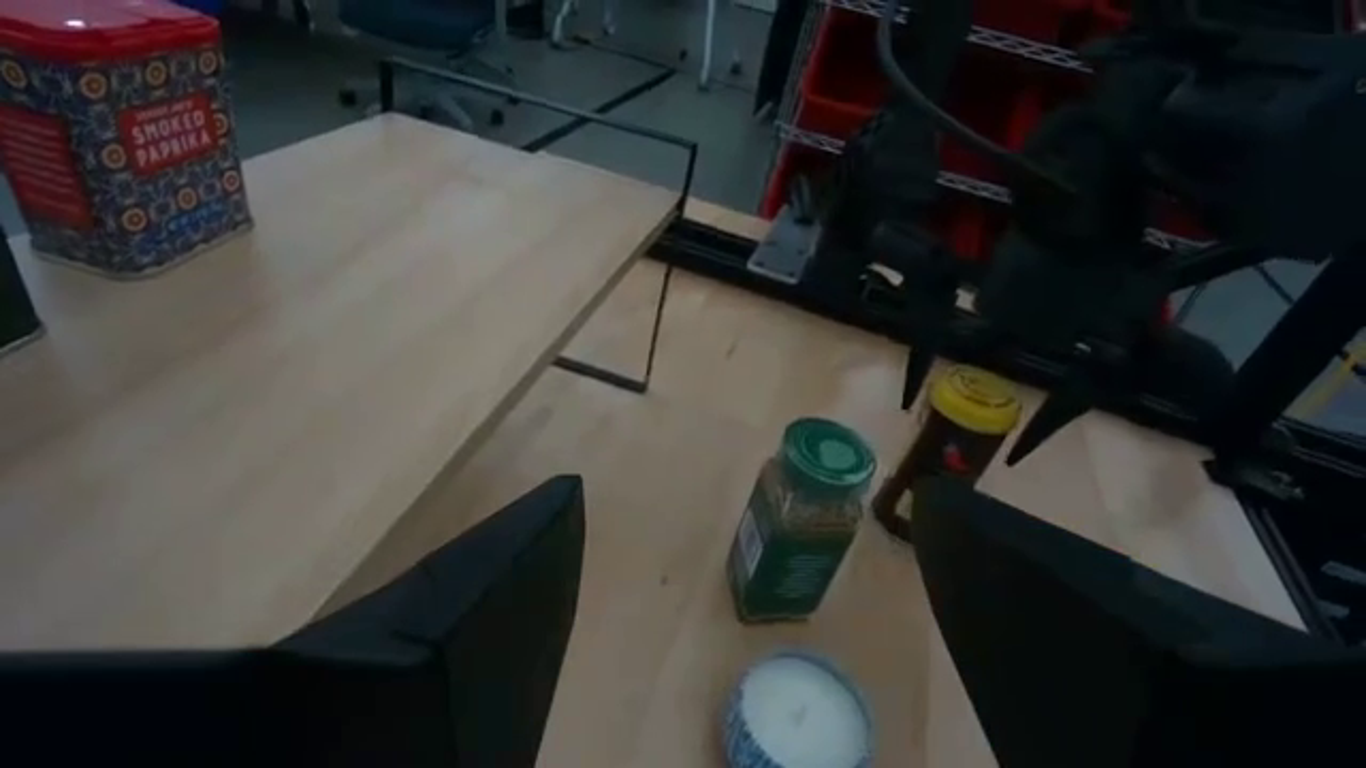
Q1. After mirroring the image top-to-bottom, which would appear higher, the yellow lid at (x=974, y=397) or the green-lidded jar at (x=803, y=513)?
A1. the green-lidded jar

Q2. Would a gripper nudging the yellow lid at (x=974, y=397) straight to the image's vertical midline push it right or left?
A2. left

